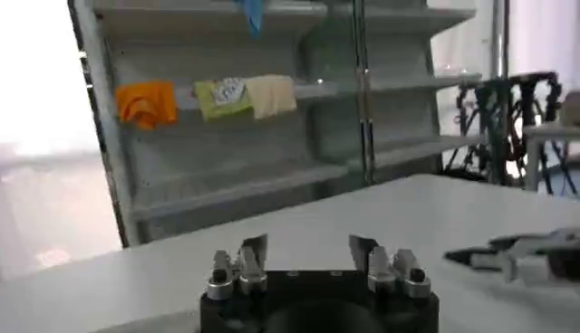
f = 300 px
### Hey, which is nearer the camera, the spot at pixel x=505, y=305 or the spot at pixel x=504, y=28?
the spot at pixel x=505, y=305

### Find the depth of the spot at pixel x=560, y=224. I need it in inches.
17.5 inches

### What's the distance to the spot at pixel x=282, y=109 from the camera position? I need it in inches.
47.2 inches

### What's the front-to-back distance from the spot at pixel x=414, y=185 to the spot at pixel x=47, y=150, relative to the camera? I need it in inches.
21.0 inches

### Estimate the camera's range to the spot at pixel x=138, y=260. I need it in inches.
19.4 inches

